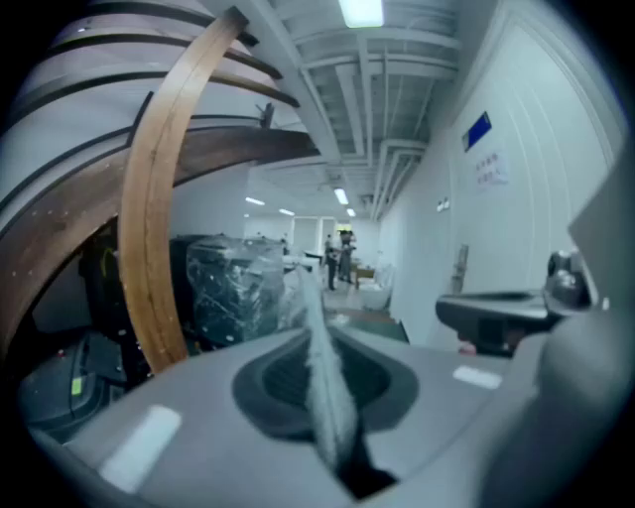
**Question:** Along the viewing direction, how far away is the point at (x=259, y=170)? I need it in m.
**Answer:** 2.453

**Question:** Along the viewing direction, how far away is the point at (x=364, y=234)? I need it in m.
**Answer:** 4.710

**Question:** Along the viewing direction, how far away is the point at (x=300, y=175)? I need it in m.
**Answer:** 3.140

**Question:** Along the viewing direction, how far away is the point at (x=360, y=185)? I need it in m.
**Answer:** 3.390

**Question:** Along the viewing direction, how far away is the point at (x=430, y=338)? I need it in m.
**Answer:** 0.945

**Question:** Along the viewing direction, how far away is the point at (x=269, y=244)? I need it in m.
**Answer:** 1.053

